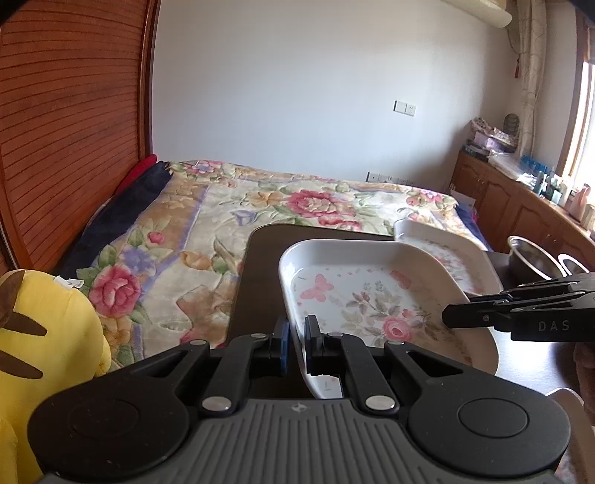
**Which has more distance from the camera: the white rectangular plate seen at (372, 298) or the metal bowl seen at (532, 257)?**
the metal bowl

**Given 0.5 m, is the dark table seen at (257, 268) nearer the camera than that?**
yes

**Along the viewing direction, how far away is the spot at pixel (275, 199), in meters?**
around 1.005 m

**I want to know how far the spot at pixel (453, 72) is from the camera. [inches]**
around 59.0 in

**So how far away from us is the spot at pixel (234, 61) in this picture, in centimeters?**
around 144.3 cm

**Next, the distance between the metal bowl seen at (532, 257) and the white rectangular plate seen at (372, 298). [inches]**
around 14.6 in

